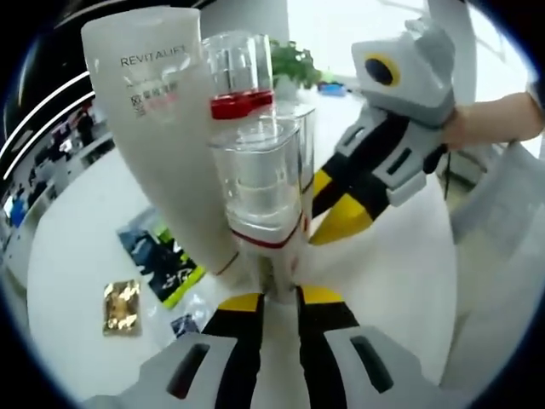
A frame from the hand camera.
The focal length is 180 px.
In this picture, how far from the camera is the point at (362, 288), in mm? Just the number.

127

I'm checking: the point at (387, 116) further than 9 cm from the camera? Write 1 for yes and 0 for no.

1

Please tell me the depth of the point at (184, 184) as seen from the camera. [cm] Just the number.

7.4

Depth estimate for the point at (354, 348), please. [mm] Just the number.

44

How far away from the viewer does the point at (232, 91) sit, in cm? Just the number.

8.2

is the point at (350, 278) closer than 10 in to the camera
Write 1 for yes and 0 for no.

1

